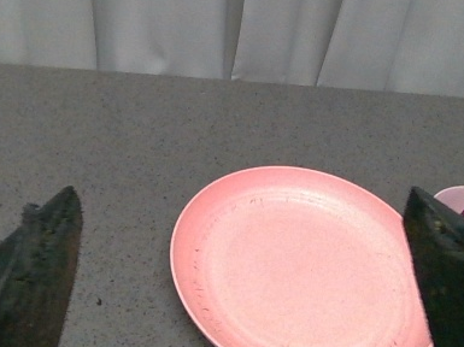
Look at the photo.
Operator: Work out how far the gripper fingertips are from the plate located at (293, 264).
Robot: 352 mm
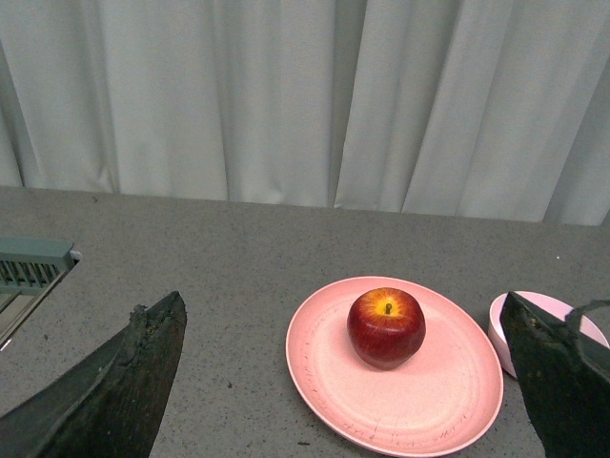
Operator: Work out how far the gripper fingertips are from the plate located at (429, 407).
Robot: 332 mm
